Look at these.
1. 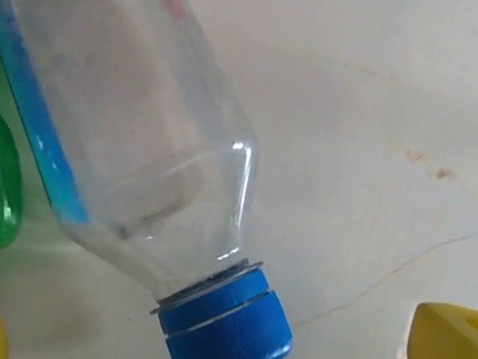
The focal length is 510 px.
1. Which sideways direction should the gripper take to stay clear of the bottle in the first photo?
right
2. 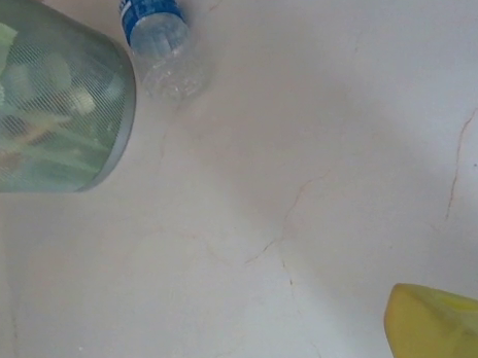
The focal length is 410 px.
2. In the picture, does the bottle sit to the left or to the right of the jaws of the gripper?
left
